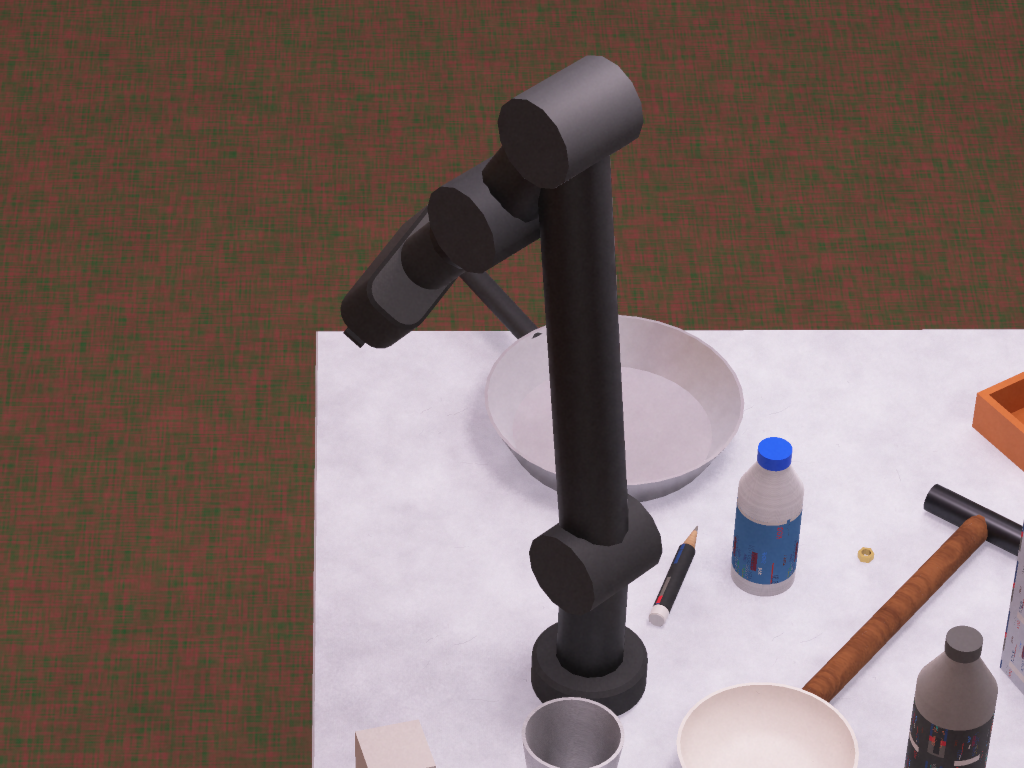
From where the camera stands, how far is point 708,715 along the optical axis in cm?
300.0

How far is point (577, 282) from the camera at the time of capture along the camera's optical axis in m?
2.767

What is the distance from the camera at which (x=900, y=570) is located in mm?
3178

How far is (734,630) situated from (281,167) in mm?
1688

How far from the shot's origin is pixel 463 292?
4464mm

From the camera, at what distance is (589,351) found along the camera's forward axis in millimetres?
2807

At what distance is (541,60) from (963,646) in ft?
6.958

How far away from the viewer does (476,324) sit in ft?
14.492

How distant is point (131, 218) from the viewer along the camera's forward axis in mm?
4560

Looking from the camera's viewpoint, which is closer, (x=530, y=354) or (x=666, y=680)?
(x=666, y=680)

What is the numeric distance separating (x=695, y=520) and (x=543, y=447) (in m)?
0.165

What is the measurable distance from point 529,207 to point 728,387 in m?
0.599

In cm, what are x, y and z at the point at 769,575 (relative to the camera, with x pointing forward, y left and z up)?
(313.1, -22.7, -16.9)

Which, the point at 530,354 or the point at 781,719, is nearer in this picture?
the point at 781,719

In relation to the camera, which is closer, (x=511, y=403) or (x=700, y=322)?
(x=511, y=403)

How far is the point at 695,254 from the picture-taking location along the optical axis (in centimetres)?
453.4

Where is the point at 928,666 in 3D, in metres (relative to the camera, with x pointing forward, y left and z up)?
(2.894, -0.339, -0.230)
